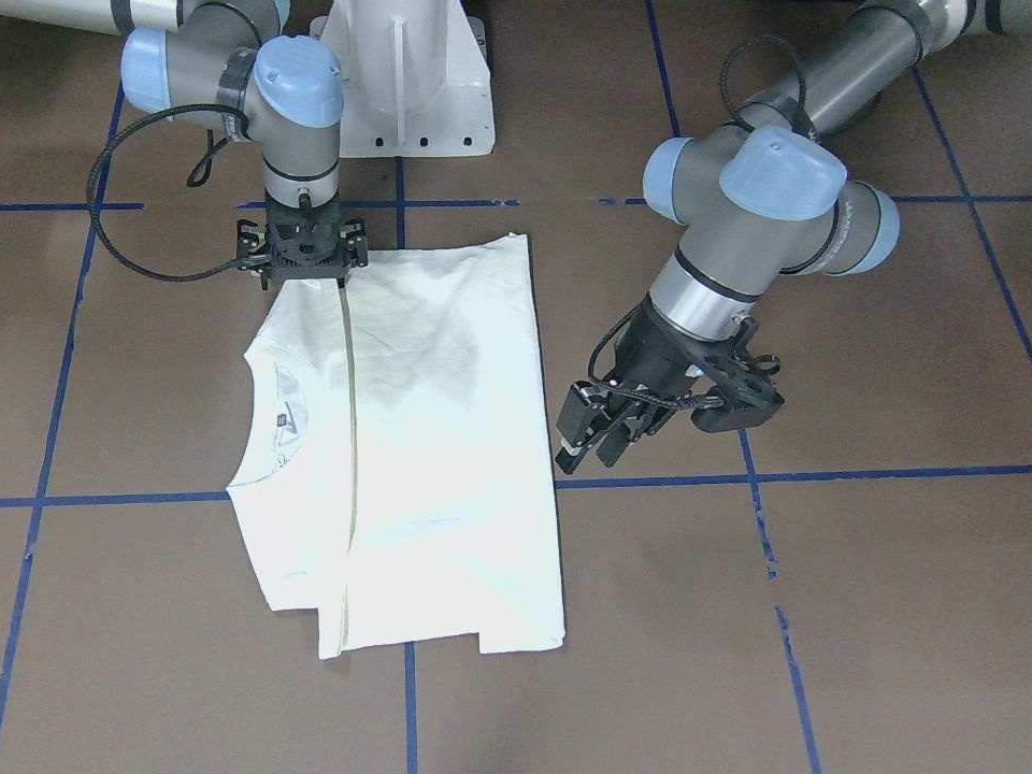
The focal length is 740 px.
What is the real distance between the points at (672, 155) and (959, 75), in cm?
77.4
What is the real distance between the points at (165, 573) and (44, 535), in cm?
13.8
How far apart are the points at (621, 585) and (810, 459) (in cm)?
28.1
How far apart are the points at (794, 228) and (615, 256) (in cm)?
45.6
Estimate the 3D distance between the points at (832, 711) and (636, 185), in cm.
68.4
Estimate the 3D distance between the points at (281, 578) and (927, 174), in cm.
103.8
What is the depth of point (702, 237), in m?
0.552
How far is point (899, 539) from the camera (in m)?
0.836
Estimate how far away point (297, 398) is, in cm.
86.9
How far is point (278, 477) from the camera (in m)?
0.821
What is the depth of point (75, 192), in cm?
97.4
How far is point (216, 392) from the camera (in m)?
0.874
